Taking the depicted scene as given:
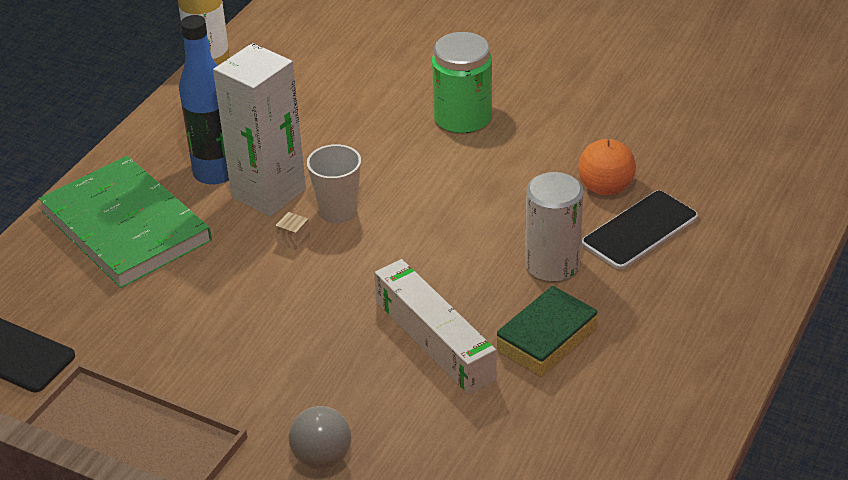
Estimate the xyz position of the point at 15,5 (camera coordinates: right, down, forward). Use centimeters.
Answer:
(-105.1, -60.4, 403.4)

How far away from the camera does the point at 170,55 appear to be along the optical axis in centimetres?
383.9

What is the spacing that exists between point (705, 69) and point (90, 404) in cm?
98.6

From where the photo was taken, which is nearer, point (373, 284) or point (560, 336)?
point (560, 336)

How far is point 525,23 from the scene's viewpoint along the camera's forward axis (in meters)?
2.30

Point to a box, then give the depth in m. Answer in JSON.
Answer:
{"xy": [436, 326], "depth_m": 1.756}

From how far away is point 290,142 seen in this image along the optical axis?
6.421 ft

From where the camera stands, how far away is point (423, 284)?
71.22 inches

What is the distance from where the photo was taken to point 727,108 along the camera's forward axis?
2.13 meters

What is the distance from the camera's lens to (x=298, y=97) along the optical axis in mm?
2180

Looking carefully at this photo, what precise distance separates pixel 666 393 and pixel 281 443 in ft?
1.40

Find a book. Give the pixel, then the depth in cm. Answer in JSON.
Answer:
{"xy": [125, 220], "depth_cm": 195.5}

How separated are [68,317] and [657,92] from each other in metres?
0.86

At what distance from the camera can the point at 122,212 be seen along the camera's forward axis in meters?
1.97

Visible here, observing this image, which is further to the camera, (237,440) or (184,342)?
(184,342)

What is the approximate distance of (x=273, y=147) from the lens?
1.93 meters

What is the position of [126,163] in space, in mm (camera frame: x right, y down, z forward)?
(-388, -100, 2042)

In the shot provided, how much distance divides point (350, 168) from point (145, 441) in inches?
18.10

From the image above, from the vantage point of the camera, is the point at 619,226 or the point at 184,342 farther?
the point at 619,226
